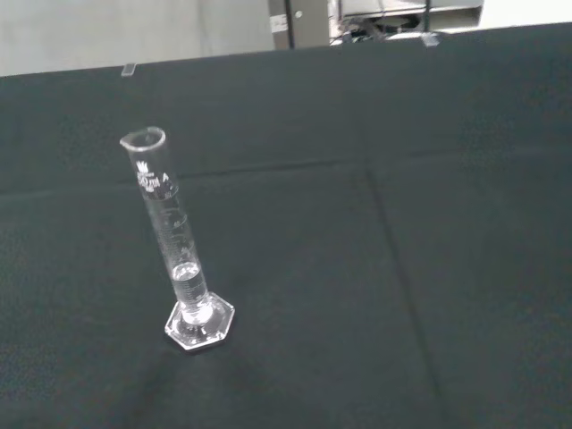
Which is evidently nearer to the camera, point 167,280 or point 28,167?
point 167,280

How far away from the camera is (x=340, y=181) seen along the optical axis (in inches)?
25.09

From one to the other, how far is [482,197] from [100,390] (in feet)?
1.40

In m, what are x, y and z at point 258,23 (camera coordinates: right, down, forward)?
(-0.107, -0.690, 1.969)

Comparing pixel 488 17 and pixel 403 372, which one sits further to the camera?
pixel 488 17

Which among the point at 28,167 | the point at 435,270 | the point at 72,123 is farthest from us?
the point at 72,123

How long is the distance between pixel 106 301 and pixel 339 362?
23.0cm

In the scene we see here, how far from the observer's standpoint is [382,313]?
48.6 centimetres

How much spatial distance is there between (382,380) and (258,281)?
0.15 meters

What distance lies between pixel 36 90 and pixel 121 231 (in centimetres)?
41.4

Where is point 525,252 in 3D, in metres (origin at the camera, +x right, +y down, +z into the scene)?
(0.227, 0.036, 0.529)

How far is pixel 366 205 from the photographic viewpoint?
0.60m

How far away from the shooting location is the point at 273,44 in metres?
2.03

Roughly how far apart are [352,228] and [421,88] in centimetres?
31.9

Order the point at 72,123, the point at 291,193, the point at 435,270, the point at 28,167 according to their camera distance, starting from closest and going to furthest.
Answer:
the point at 435,270
the point at 291,193
the point at 28,167
the point at 72,123

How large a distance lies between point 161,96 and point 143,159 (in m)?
0.50

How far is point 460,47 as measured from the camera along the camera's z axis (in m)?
0.88

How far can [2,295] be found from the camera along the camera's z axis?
540 mm

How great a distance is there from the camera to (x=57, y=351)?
0.48 m

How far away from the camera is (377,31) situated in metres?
2.53

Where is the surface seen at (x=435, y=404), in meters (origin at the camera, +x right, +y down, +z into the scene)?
(0.111, 0.143, 0.416)

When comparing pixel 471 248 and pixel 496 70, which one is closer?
pixel 471 248

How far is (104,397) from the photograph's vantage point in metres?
0.44
